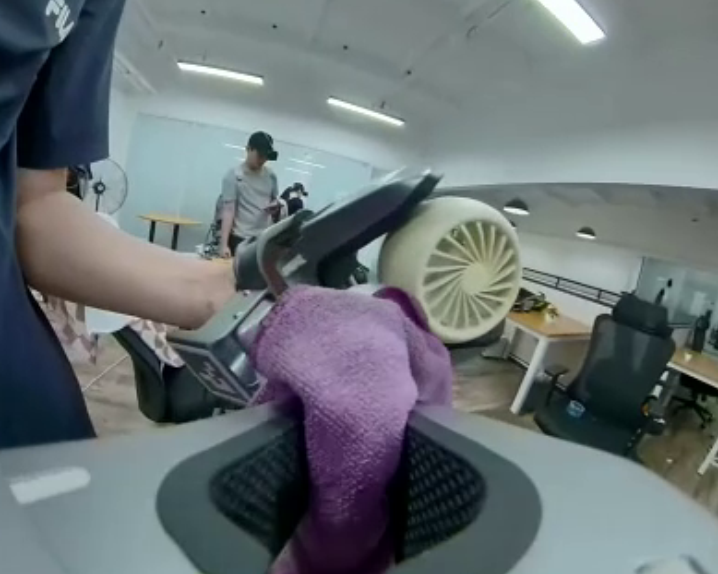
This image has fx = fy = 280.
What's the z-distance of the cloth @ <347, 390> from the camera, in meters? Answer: 0.082 m
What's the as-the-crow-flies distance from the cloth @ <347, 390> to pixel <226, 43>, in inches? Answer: 202.8 in
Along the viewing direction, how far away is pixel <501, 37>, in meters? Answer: 2.339 m
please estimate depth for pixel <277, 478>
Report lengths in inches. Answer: 3.1 in
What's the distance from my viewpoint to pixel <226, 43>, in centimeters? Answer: 306.3 cm
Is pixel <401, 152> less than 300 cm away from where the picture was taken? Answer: No
